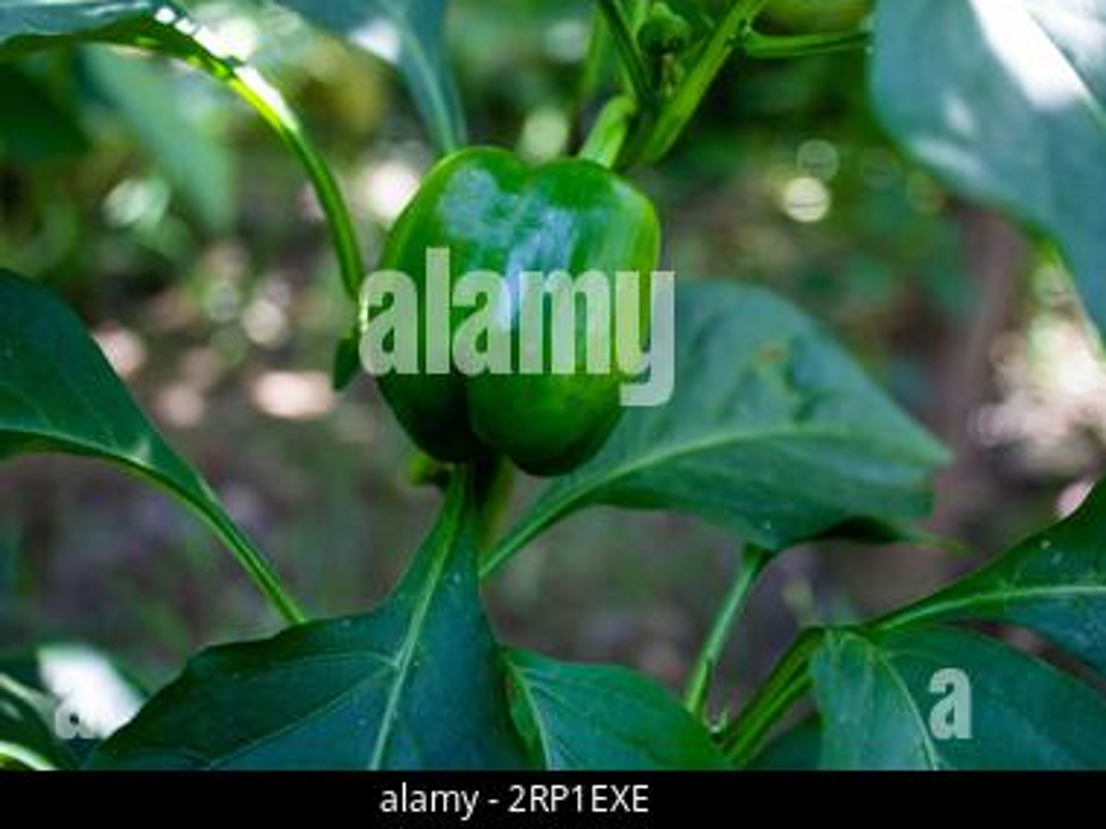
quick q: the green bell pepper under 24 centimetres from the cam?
No
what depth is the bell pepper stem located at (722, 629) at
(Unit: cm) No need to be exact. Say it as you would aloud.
Sixty centimetres
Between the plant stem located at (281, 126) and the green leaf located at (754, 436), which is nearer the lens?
The plant stem
